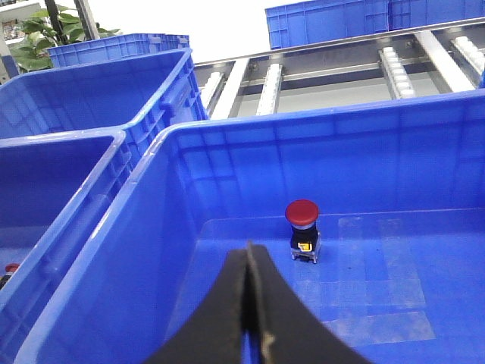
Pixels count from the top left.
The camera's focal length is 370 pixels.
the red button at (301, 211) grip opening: 3.7 cm
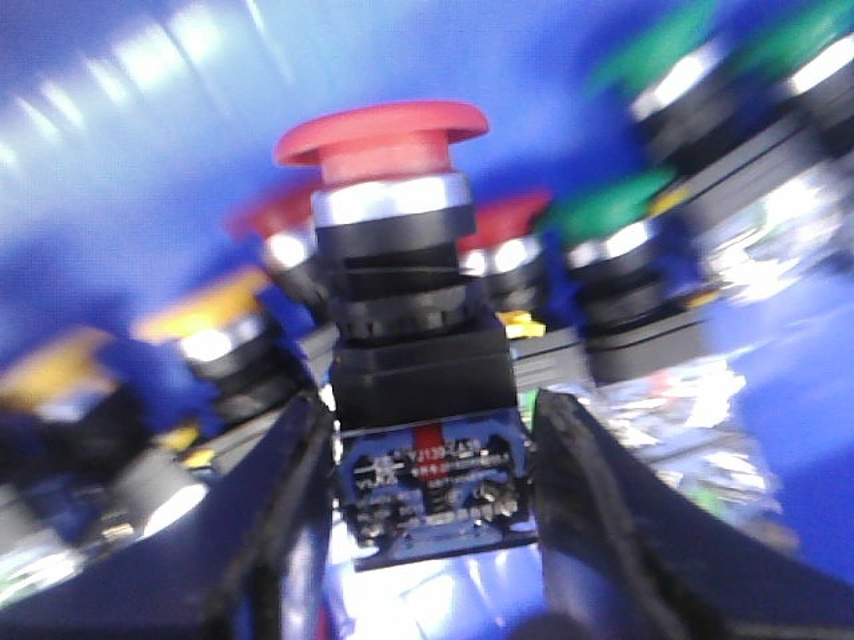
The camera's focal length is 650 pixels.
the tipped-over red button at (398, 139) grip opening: 1.1 cm
